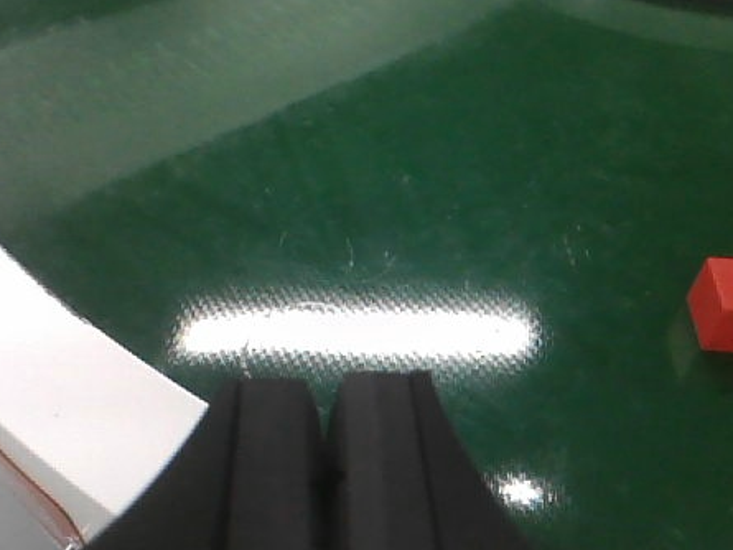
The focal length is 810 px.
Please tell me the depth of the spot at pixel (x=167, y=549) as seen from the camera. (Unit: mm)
I'd say 76mm.

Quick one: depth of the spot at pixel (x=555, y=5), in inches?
Close to 25.0in.

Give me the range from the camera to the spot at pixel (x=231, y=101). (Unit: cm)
I'd estimate 55.6cm.

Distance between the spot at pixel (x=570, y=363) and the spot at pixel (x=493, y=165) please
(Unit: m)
Estimated: 0.149m.

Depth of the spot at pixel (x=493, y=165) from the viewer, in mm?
521mm.

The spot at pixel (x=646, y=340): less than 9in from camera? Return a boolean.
false

